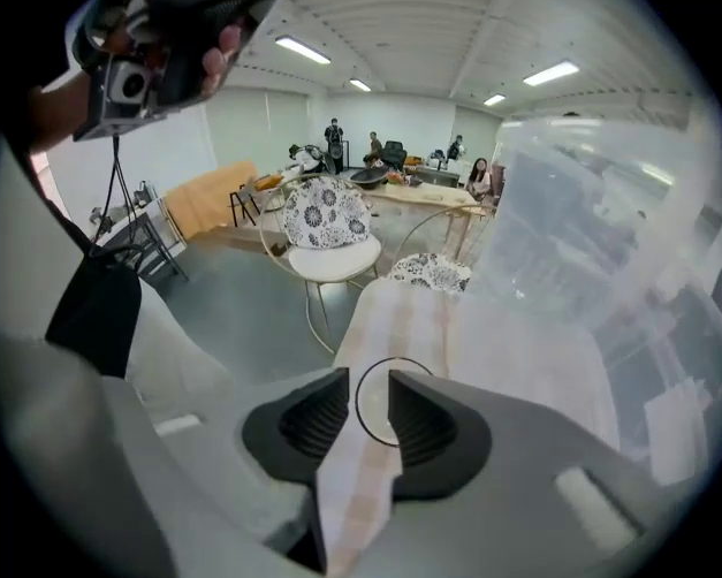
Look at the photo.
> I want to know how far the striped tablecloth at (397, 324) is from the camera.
Depth: 0.293 meters.
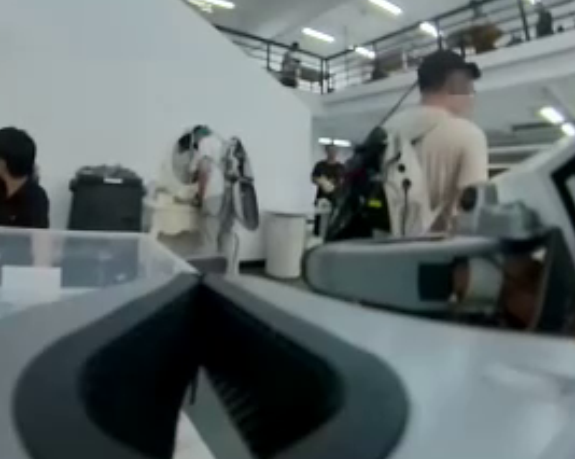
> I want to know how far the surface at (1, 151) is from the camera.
Depth: 1.042 meters.
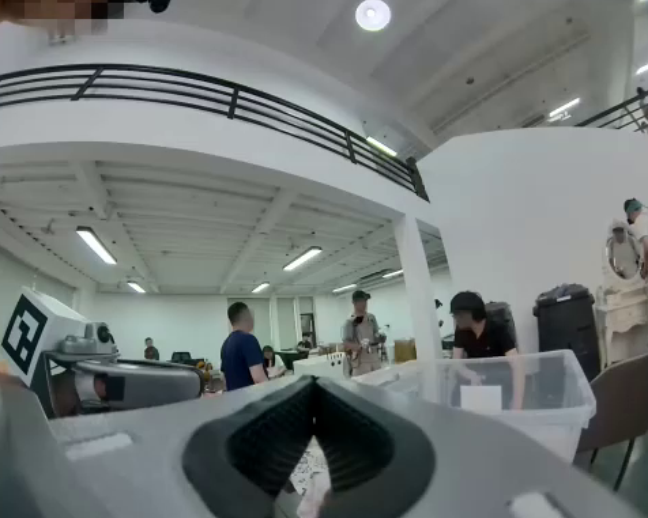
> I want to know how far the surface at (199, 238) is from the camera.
Depth: 2.822 meters.
